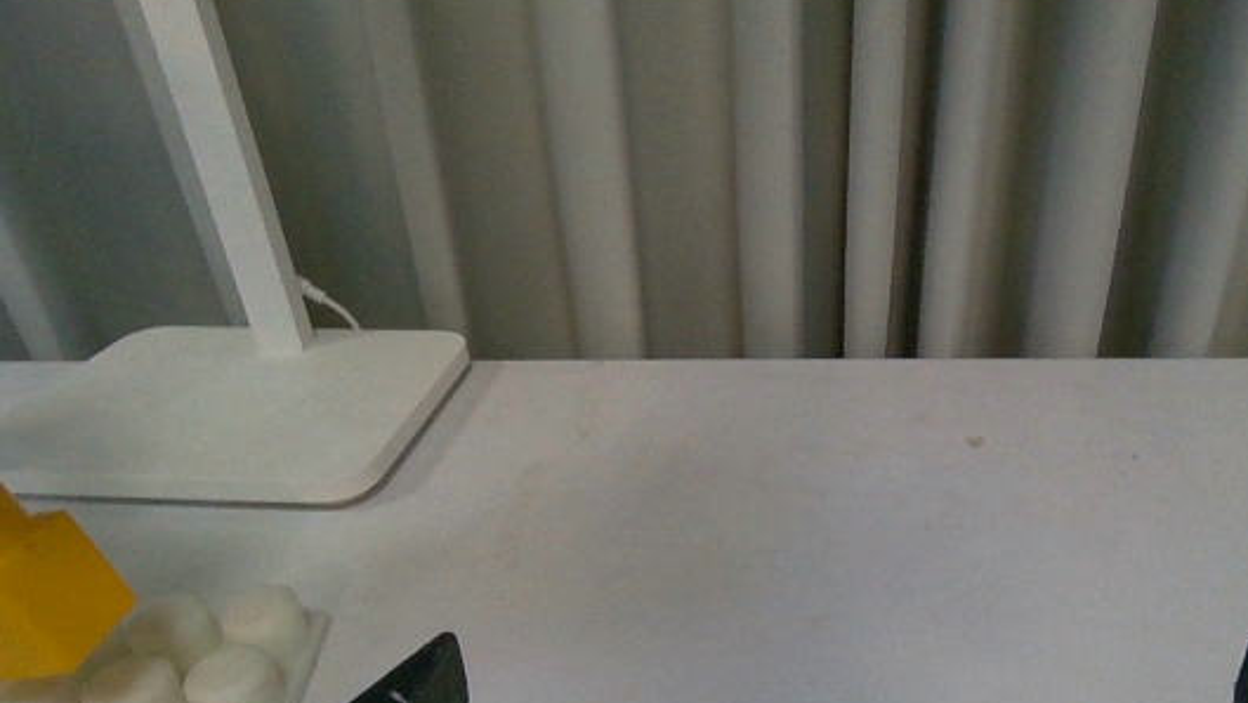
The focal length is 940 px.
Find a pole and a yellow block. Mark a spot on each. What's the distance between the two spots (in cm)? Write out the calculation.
Pole: at (192, 107), depth ≈ 46.2 cm
Yellow block: at (48, 581), depth ≈ 25.3 cm
Gap across the image ≈ 22.4 cm
Depth gap = 46.2 - 25.3 = 20.9 cm
Total distance = sqrt(gap across the image^2 + depth gap^2) = sqrt(22.4^2 + 20.9^2) = 30.6 cm
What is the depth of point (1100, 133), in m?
0.50
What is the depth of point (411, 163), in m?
0.54
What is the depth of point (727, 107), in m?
0.53
